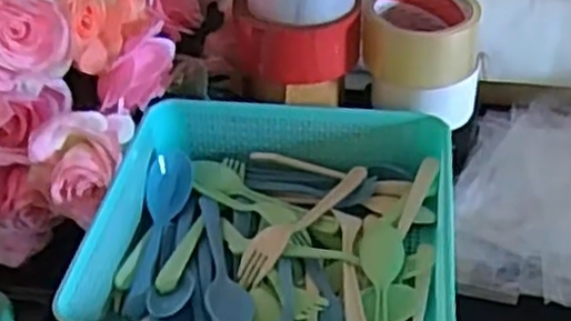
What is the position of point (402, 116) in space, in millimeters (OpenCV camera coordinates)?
(98, -37, 683)

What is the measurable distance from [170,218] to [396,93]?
0.214 m

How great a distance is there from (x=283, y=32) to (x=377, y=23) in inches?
3.10

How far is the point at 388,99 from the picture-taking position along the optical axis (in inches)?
27.60

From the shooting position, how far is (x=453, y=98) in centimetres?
69.1

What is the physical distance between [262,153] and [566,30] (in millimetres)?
297

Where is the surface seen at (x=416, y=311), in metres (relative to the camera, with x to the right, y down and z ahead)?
(0.094, 0.108, 0.584)

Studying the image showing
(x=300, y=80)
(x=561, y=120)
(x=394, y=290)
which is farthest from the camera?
(x=561, y=120)

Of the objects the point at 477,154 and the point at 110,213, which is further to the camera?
the point at 477,154

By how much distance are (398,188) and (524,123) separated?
0.164m

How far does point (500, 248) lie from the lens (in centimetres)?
63.5

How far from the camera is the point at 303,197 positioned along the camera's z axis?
70.7 centimetres

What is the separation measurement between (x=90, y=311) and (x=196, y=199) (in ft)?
0.480

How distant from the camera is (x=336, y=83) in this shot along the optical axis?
70.3 centimetres

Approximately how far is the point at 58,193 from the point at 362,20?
0.279 m

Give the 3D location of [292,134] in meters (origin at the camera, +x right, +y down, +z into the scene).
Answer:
(0.006, -0.022, 0.705)

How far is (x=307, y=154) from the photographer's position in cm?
70.5

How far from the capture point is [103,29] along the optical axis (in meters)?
0.637

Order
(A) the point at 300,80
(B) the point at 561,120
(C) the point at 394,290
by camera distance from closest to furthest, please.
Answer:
(C) the point at 394,290
(A) the point at 300,80
(B) the point at 561,120

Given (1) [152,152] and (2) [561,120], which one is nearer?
(1) [152,152]

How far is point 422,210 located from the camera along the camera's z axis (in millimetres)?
652

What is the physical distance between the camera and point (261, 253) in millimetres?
605

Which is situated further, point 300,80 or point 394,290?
point 300,80
